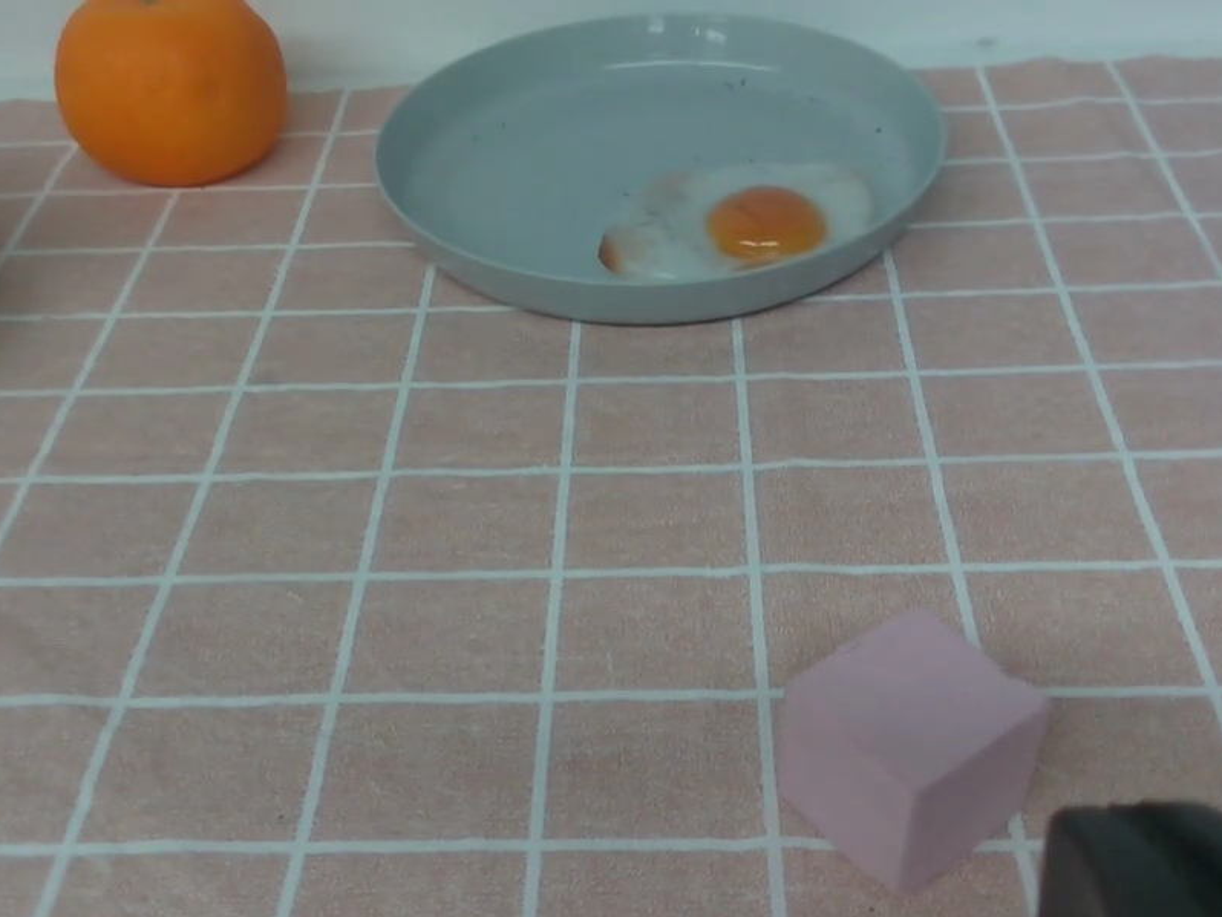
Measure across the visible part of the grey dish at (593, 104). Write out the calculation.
Real span: about 18.3 cm
Edges: (375, 169), (939, 169)
Apparent span = 939 - 375 = 564 px
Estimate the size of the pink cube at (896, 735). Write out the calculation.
Real span: about 4.9 cm
Edges: (813, 667), (1005, 824)
Apparent span = sqrt((1005 - 813)^2 + (824 - 667)^2) = 248 px
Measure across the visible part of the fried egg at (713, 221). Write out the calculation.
Real span: about 8.6 cm
Edges: (603, 237), (871, 199)
Apparent span = sqrt((871 - 603)^2 + (237 - 199)^2) = 271 px
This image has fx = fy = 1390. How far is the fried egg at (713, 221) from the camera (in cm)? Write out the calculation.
Distance from the camera = focal length * real span / apparent span = 1390 * 8.6 / 271 = 44.1 cm
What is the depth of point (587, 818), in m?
0.280
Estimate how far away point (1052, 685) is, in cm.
29.8
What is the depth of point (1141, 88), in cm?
49.9
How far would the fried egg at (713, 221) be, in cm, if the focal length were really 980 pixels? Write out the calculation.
Distance from the camera = focal length * real span / apparent span = 980 * 8.6 / 271 = 31.1 cm
